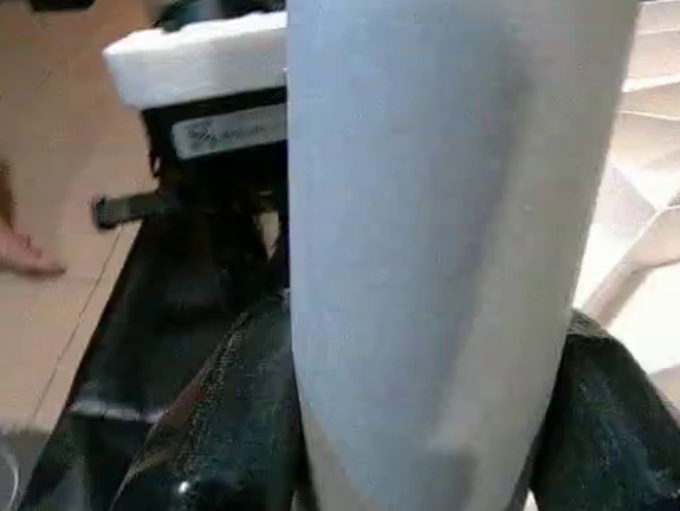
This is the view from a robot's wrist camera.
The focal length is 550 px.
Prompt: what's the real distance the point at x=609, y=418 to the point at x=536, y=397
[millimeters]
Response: 9

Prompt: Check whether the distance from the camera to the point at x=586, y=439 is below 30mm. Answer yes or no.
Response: no

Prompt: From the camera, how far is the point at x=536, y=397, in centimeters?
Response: 6.6

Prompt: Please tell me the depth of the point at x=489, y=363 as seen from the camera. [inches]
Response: 2.3

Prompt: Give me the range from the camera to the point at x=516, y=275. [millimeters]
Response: 55

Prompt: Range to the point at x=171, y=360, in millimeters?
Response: 246

